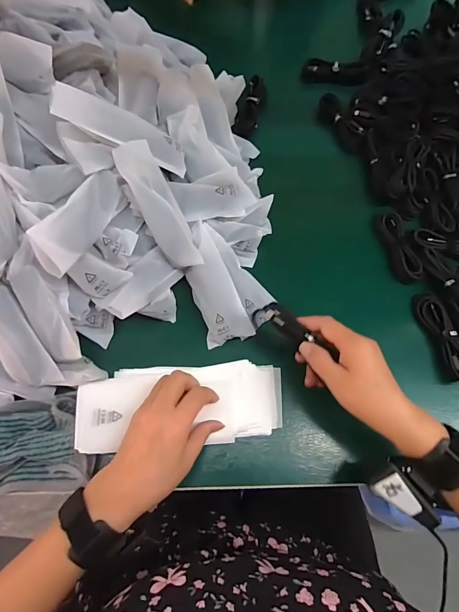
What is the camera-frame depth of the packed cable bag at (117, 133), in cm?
38.9
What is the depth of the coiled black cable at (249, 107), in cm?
55.8
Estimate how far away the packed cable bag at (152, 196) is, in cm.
40.7
